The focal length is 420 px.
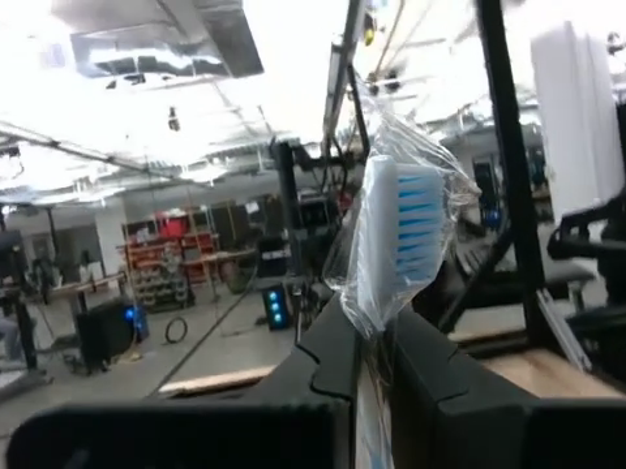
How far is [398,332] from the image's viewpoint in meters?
0.08

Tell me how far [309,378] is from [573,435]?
0.04m

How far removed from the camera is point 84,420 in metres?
0.04

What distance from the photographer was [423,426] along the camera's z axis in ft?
0.21

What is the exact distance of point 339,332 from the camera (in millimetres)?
81

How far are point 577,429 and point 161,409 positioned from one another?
35 millimetres

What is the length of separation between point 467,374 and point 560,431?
0.03 meters

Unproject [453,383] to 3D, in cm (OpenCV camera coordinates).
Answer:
(2.1, 2.2, 6.1)

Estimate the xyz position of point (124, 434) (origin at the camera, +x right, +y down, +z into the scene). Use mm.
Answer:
(-16, 17, 36)

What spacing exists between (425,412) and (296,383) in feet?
0.07

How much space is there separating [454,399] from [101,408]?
44 millimetres

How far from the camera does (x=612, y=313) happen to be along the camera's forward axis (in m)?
0.78

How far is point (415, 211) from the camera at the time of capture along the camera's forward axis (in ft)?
0.29

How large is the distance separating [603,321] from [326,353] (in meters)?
0.91

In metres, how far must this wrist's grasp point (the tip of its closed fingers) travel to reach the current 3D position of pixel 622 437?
0.07

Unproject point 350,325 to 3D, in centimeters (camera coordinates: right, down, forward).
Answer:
(0.8, 1.8, 8.5)

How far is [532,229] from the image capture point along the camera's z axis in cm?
73.3

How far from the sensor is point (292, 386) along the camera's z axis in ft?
0.20

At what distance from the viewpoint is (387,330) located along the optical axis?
83mm

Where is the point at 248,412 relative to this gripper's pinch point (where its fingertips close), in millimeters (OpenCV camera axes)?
(-19, -5, -74)
